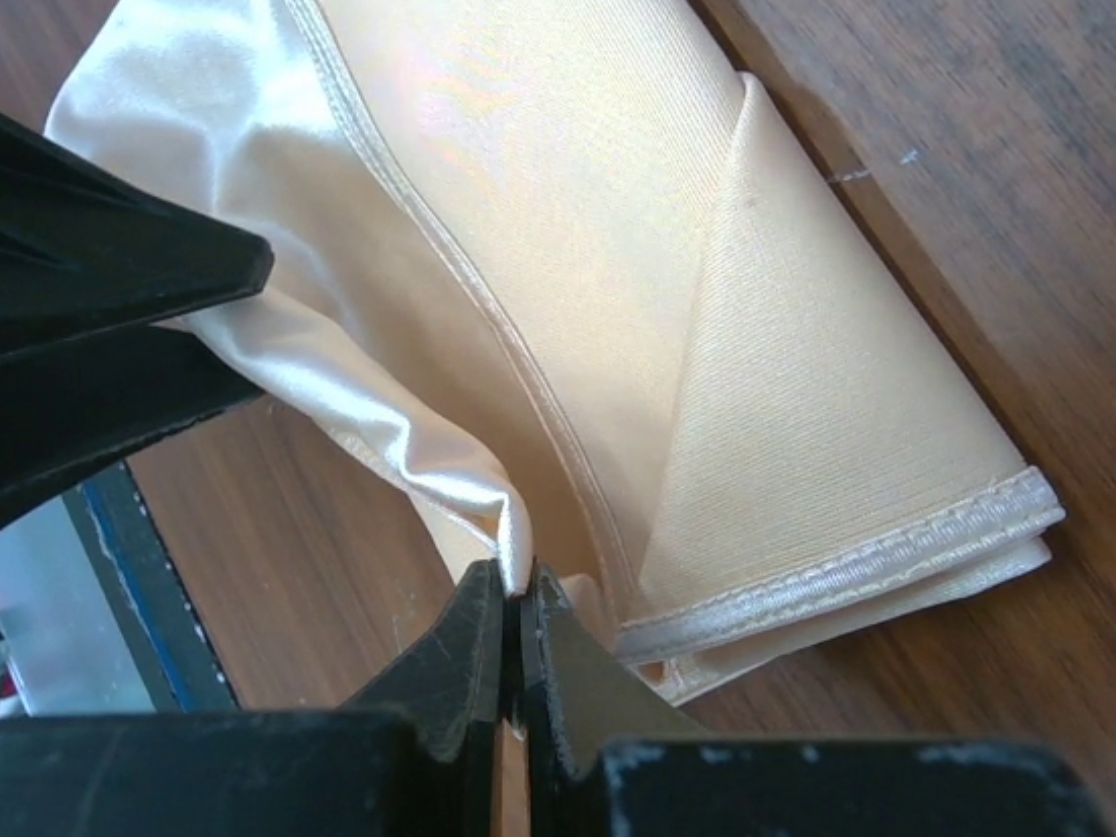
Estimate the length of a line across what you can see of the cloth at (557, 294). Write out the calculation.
Actual span ≈ 10.6 cm
Opposite edges: (349, 450), (785, 126)
Span in pixels = √((785 − 349)² + (450 − 126)²) = 543 px
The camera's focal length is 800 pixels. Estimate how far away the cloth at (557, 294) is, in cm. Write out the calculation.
Distance from the camera = focal length × actual span / span in pixels = 800 × 10.6 / 543 = 15.6 cm
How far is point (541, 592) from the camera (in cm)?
12.4
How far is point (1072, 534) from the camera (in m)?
0.111
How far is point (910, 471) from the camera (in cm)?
11.9
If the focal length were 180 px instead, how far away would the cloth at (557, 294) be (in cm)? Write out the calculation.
Distance from the camera = focal length × actual span / span in pixels = 180 × 10.6 / 543 = 3.5 cm
